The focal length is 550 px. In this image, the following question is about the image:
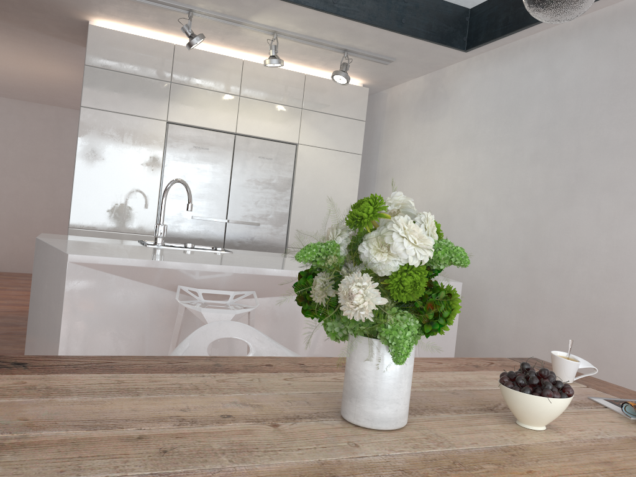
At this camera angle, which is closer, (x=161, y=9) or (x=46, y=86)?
(x=161, y=9)

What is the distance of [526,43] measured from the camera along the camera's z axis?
11.9 ft

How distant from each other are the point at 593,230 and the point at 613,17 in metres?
1.18

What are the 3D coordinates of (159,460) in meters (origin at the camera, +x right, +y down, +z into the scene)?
(-0.23, 0.32, 0.80)

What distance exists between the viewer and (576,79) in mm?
3235

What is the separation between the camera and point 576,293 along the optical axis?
3103 mm

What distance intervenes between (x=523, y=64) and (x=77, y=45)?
3768mm

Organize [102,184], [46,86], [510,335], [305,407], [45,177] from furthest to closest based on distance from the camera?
[45,177]
[46,86]
[102,184]
[510,335]
[305,407]

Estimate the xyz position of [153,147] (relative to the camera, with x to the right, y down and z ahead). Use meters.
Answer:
(-1.30, -0.72, 4.35)

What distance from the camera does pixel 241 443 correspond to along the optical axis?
89 centimetres

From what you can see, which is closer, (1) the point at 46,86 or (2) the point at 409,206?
(2) the point at 409,206

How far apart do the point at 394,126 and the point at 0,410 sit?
4555 millimetres

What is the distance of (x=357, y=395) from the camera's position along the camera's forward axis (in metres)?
1.02

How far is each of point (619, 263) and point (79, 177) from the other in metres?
3.65

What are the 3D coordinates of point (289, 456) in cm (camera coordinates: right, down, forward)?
(-4, 34, 86)

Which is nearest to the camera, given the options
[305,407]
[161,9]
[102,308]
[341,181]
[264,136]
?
[305,407]

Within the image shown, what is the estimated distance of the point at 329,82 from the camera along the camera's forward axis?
4.92 meters

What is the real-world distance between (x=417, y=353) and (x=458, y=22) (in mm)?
2518

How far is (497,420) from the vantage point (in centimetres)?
115

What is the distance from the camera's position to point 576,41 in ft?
10.7

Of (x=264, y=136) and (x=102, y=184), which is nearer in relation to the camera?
(x=102, y=184)

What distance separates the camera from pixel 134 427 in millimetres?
908

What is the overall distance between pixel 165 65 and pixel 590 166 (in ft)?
10.4
